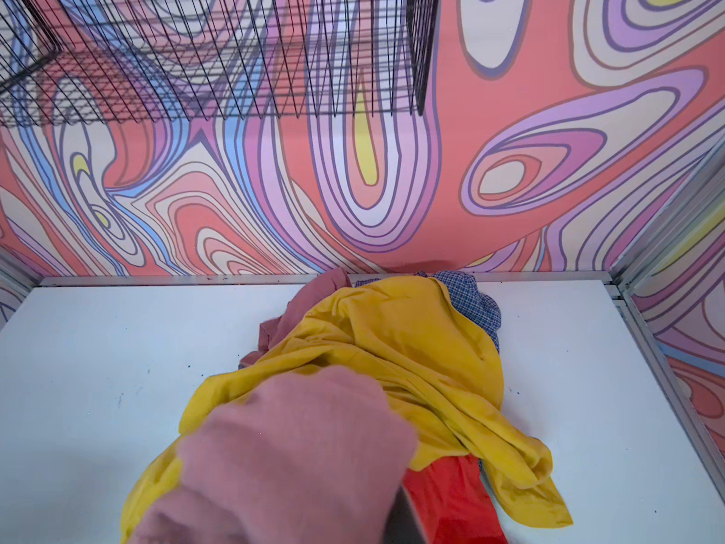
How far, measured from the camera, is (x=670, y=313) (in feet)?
1.67

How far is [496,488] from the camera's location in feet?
1.10

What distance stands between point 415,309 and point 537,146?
264 mm

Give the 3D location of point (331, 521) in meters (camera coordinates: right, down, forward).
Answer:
(-0.006, 0.047, 0.061)

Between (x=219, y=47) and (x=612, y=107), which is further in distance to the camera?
(x=612, y=107)

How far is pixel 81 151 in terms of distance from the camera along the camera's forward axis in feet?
1.44

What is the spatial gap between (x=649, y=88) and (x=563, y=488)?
0.45 metres

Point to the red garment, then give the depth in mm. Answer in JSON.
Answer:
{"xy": [447, 500], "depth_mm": 328}

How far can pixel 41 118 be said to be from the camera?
1.322 ft

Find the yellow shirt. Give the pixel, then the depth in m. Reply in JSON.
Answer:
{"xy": [405, 339], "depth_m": 0.369}

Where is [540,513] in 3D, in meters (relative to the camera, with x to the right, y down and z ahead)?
(0.193, 0.245, 0.340)

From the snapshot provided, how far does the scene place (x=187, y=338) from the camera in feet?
1.73

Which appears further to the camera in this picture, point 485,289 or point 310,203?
point 485,289

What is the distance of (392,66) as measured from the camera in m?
0.35

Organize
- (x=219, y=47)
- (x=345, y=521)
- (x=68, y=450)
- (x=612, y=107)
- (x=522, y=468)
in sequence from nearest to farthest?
1. (x=345, y=521)
2. (x=522, y=468)
3. (x=219, y=47)
4. (x=612, y=107)
5. (x=68, y=450)

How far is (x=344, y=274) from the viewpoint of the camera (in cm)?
50.0

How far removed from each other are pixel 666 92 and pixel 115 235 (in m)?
0.85

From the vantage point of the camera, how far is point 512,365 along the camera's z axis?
47.1cm

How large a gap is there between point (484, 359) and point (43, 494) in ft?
1.99

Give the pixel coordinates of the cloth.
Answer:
(295,462)
